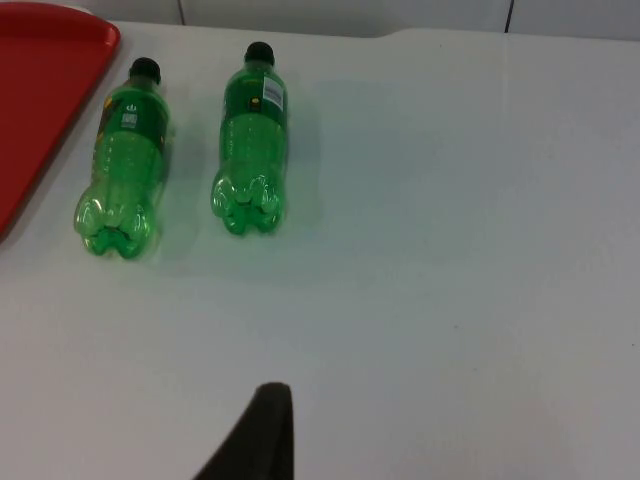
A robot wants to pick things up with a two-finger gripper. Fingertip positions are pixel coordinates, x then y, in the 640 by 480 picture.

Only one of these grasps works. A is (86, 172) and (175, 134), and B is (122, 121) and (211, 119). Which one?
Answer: A

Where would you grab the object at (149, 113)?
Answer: [[93, 140], [176, 138]]

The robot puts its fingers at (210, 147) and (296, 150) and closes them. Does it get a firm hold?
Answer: Yes

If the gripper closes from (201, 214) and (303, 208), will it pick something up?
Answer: No

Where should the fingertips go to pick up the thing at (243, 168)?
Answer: [[210, 146], [298, 144]]

